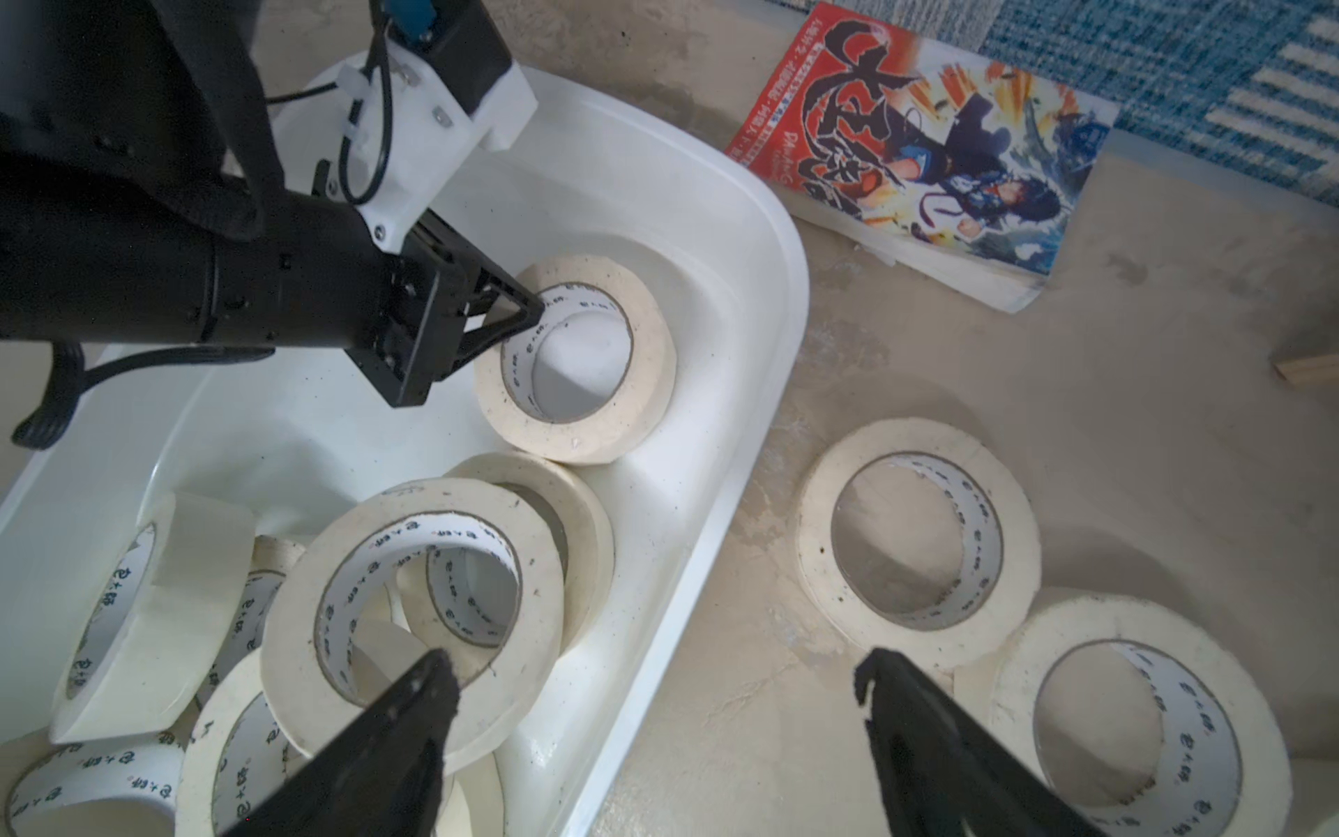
the comic book near column 934, row 137 width estimate (inches): 8.1
real distance the worktop near column 943, row 349 to the comic book near column 934, row 137 (inches): 5.1
